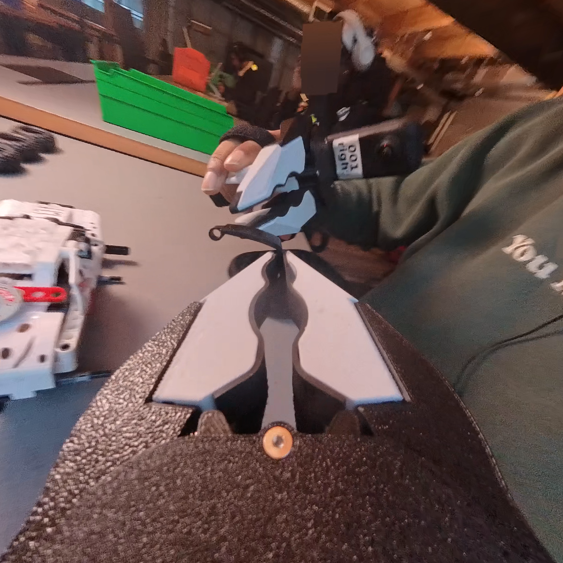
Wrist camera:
- Depth check: which is nearer the camera, the red box near column 190, row 69 or the partly built white lego vehicle near column 30, row 289?
1. the partly built white lego vehicle 2. the red box
- 1
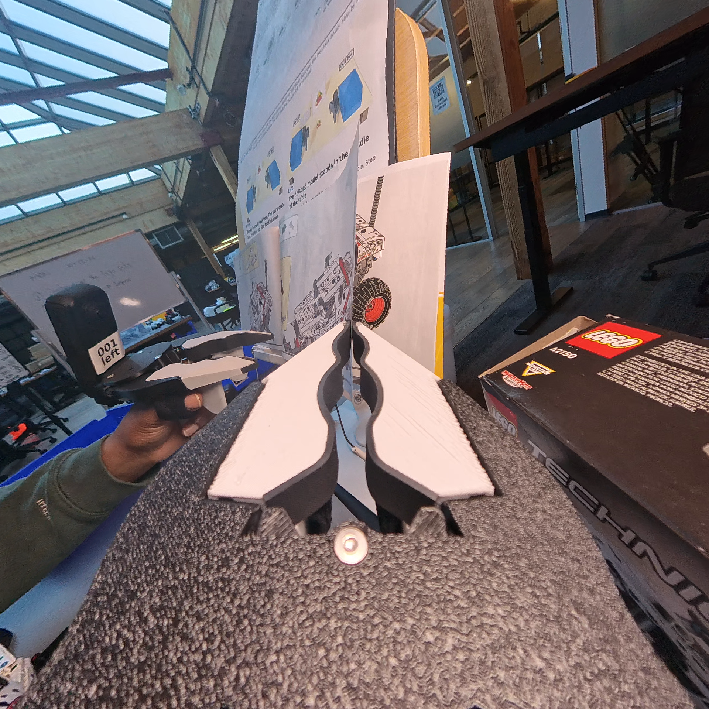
- Depth check: which is nearer the camera, the tall printed sheet near column 318, row 100 or the black cardboard set box near column 613, row 403?
1. the tall printed sheet 2. the black cardboard set box
- 2
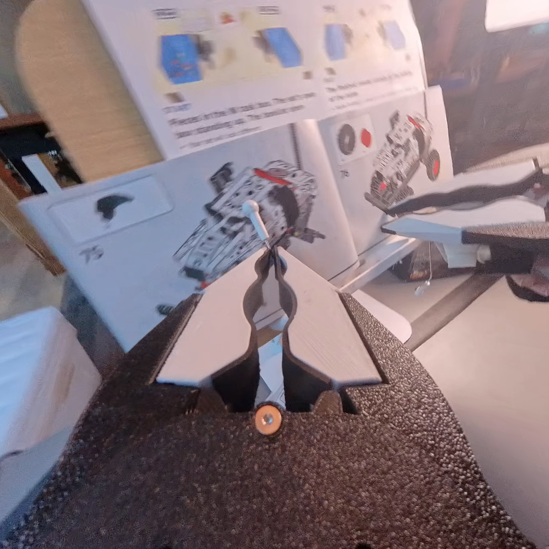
- Depth check: which is nearer the camera, the spot at pixel column 185, row 30 or the spot at pixel column 63, row 158?
1. the spot at pixel column 185, row 30 2. the spot at pixel column 63, row 158
- 1
